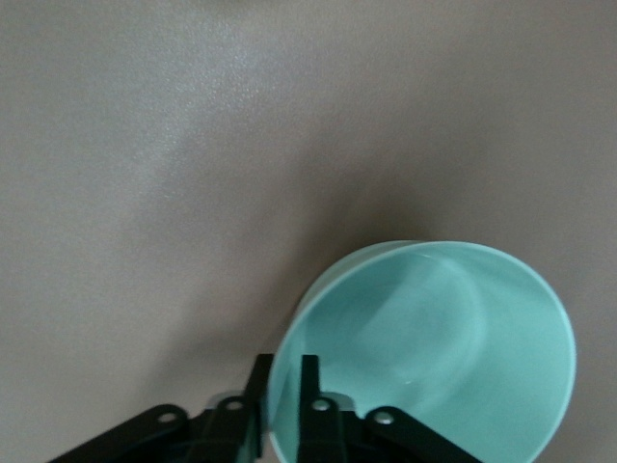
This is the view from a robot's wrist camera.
depth to the spot at pixel (241,152) (mm): 153
measured depth of the spot at pixel (382,241) (mm): 169
farther from camera (the spot at pixel (126,149) vs the spot at pixel (554,191)): spot at pixel (554,191)
